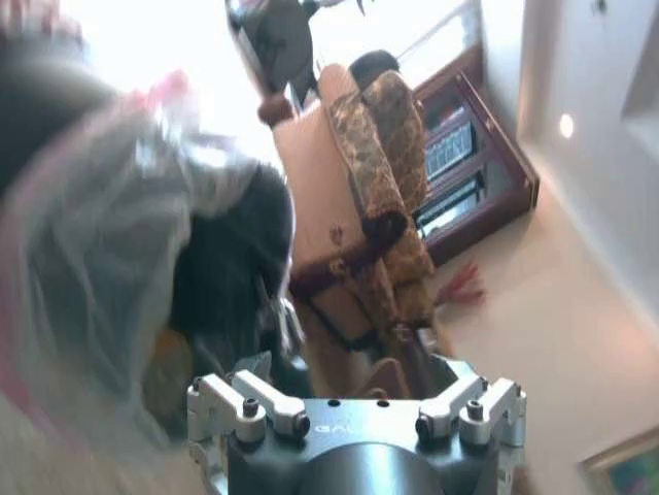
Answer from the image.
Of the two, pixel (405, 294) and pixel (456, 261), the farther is pixel (456, 261).
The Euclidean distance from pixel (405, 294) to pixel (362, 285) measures 57 cm.
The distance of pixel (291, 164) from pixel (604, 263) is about 306 cm.
